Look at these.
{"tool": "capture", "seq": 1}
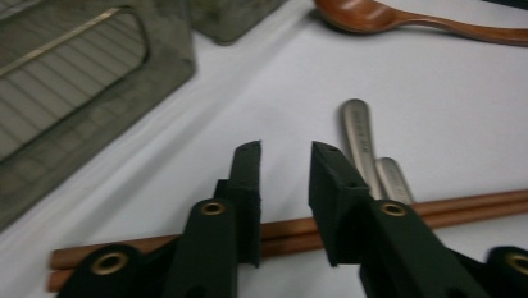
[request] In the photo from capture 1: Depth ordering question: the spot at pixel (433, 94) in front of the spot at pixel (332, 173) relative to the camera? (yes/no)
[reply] No
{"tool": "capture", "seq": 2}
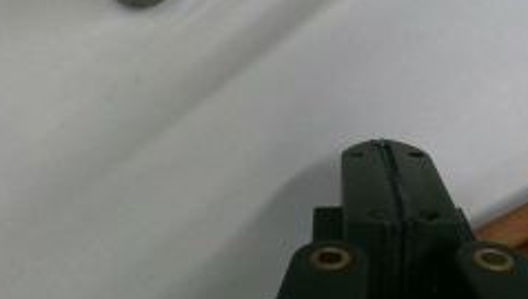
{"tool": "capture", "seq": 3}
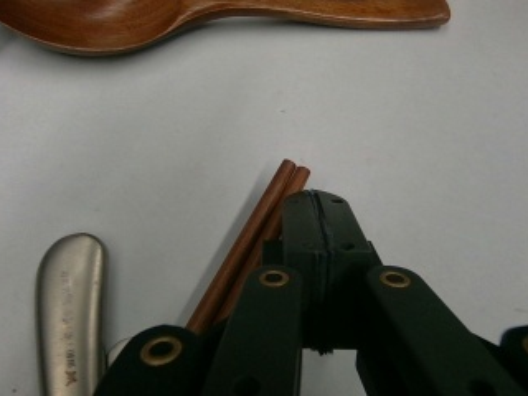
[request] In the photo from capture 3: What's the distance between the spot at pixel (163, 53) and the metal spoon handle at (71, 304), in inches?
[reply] 3.8
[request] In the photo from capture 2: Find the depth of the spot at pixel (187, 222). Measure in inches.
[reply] 4.7
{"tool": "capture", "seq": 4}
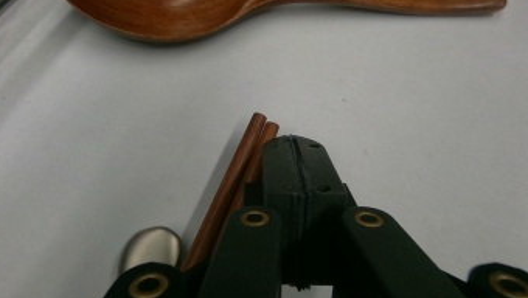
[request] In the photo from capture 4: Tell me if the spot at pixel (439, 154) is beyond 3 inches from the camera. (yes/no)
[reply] Yes
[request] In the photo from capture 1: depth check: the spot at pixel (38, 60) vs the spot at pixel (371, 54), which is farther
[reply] spot at pixel (371, 54)
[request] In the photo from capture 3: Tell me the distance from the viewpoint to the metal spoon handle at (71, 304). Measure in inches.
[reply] 3.8
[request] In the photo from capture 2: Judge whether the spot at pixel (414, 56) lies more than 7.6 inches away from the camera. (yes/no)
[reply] No
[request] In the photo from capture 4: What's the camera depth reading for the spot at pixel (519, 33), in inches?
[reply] 5.9
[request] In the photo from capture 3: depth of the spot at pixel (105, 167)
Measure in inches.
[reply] 4.7
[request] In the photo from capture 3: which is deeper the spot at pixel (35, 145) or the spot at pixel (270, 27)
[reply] spot at pixel (270, 27)
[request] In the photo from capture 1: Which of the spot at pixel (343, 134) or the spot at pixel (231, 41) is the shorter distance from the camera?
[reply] spot at pixel (343, 134)
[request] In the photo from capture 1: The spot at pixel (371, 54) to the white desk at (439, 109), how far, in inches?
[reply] 2.3
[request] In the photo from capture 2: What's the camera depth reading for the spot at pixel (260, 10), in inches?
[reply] 5.2
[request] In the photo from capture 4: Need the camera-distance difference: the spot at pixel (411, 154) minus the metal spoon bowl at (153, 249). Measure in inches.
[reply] 1.0
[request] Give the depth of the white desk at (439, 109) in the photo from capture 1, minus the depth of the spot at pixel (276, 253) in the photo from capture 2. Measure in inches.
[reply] 2.6
